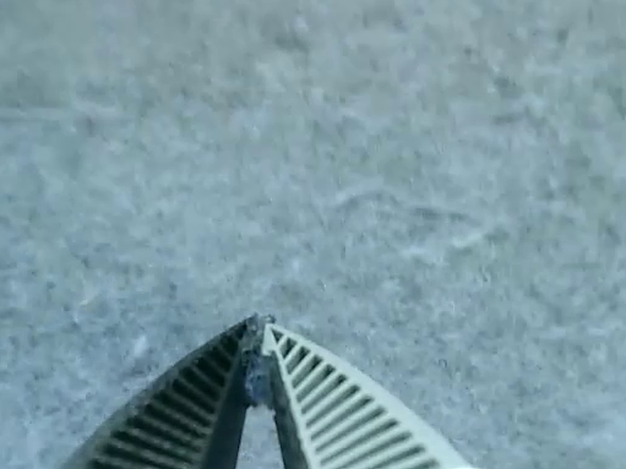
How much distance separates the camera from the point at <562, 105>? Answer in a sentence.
The point at <562, 105> appears at a camera distance of 18.6 centimetres.
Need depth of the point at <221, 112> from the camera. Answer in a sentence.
The point at <221, 112> lies at roughly 19.5 centimetres from the camera.
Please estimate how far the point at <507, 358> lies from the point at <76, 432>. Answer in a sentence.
The Euclidean distance from the point at <507, 358> to the point at <76, 432> measures 12.8 centimetres.
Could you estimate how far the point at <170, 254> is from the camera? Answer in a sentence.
In this image, the depth of the point at <170, 254> is roughly 17.8 centimetres.
